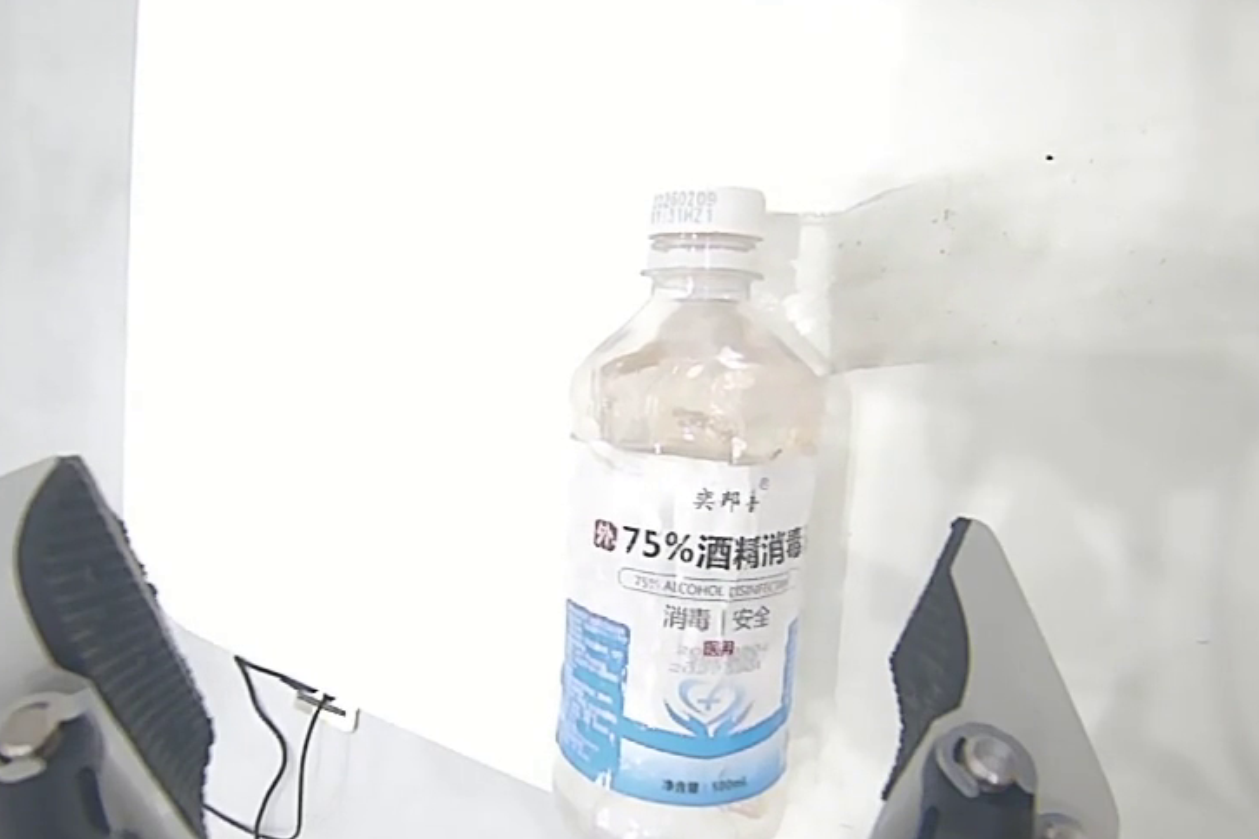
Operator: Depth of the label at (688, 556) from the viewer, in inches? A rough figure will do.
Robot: The z-distance from the camera to the label at (688, 556) is 8 in.
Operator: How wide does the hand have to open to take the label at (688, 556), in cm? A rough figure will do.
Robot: The label at (688, 556) measures 6 cm across.
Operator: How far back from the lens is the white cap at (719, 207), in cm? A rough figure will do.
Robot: From the viewpoint of this photo, the white cap at (719, 207) is 19 cm away.
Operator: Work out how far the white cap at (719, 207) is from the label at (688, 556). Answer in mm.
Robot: A straight line from the white cap at (719, 207) to the label at (688, 556) would be 83 mm long.
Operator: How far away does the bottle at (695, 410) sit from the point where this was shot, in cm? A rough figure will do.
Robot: Measured from the camera, the bottle at (695, 410) is 20 cm away.
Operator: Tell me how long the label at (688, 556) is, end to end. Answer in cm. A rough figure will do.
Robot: The longest visible dimension of the label at (688, 556) is 9 cm.
